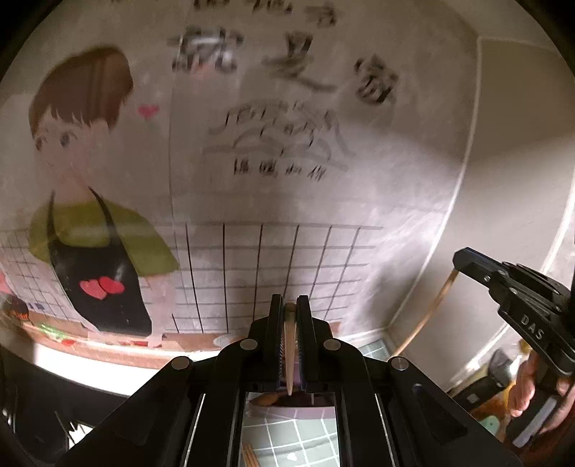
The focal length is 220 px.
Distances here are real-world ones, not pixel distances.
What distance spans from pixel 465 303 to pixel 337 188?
0.915ft

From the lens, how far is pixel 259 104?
16.7 cm

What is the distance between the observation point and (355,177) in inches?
9.03

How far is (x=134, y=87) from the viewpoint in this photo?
4.86 inches

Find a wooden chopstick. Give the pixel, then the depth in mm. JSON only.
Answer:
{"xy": [289, 344], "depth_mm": 123}

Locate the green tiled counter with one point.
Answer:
(308, 442)

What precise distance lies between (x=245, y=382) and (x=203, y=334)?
0.965ft

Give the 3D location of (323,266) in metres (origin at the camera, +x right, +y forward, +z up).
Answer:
(0.046, 0.289, -0.030)

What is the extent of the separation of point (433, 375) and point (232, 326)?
15.00 inches

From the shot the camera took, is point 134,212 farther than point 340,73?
Yes

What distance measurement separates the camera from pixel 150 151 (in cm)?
16.2

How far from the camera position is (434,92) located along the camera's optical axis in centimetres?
18.5

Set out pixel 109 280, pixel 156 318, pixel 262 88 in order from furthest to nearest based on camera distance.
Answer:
1. pixel 156 318
2. pixel 109 280
3. pixel 262 88

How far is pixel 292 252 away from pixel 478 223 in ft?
0.94

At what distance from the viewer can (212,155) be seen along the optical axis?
0.18m

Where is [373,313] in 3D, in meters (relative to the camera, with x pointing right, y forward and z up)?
(0.166, 0.394, -0.136)

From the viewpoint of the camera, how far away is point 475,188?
0.794 ft

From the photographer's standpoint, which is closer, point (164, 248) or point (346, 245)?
point (164, 248)

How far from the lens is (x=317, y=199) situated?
23.3cm
